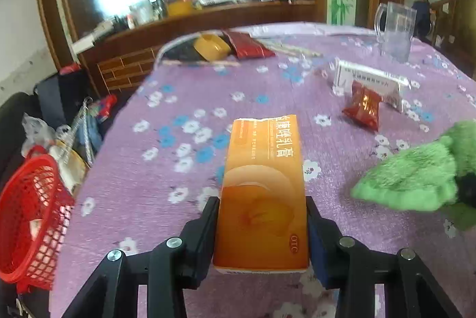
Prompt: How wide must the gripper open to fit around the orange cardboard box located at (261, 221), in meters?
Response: About 0.045 m

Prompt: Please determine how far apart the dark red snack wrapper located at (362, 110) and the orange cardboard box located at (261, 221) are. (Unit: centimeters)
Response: About 19.3 cm

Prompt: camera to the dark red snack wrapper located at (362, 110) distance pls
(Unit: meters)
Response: About 0.228 m

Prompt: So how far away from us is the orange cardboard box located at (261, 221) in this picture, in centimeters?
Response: About 10.0 cm

